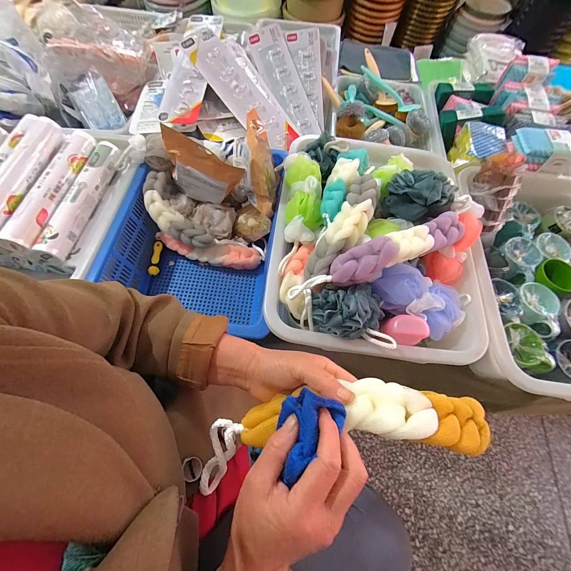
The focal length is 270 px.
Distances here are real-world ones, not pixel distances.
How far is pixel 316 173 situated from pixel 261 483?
1.690 feet

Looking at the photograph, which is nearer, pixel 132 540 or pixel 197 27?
pixel 132 540

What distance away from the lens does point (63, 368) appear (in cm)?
18.8

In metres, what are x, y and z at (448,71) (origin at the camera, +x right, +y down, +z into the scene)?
(0.644, -0.846, 1.072)

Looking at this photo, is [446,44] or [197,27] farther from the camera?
[446,44]

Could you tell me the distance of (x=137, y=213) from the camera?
622mm

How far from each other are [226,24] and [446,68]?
34.84 inches

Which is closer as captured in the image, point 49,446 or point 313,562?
point 49,446

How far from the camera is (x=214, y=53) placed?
0.729 meters

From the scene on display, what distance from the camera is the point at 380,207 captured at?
22.55 inches

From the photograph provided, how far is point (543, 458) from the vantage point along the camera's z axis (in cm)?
97.0

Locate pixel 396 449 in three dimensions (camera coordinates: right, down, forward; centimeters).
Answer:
(39.0, 57.5, 94.9)

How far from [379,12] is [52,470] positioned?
89.66 inches

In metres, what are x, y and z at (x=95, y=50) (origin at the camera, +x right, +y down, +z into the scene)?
(-0.522, -0.646, 0.747)

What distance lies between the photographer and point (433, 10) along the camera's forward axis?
5.199ft

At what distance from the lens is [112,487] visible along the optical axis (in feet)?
0.596

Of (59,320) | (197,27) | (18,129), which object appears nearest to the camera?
(59,320)

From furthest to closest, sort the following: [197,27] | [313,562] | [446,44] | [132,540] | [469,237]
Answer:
1. [446,44]
2. [197,27]
3. [469,237]
4. [313,562]
5. [132,540]

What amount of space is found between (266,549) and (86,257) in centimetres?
58.8

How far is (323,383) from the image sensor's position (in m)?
0.268

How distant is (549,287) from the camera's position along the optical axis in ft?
2.019

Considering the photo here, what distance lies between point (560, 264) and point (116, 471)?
2.965 ft

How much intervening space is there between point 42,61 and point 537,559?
6.762ft
